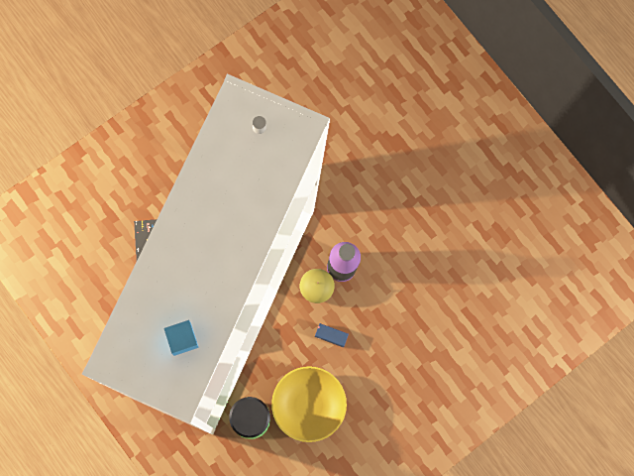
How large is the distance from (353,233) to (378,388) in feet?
1.016

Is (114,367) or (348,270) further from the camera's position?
(348,270)

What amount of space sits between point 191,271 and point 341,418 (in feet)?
2.064

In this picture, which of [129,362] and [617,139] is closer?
[129,362]

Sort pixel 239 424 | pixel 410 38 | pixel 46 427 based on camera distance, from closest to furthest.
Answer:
pixel 239 424 < pixel 410 38 < pixel 46 427

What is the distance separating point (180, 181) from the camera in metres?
1.526

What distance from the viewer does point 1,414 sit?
9.159 ft

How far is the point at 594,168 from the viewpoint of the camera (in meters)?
2.127

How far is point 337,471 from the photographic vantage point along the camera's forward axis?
2.025m

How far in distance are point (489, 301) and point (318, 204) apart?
1.284 feet

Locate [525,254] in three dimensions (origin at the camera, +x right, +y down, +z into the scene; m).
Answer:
(0.418, 0.033, 2.129)

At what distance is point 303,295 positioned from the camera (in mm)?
2053

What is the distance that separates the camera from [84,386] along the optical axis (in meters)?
2.037

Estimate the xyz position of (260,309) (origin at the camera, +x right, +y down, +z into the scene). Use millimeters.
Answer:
(-111, 140, 2072)

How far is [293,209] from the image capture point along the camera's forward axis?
5.972 feet

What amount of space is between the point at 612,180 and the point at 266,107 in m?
0.854

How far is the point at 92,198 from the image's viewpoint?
2114 millimetres
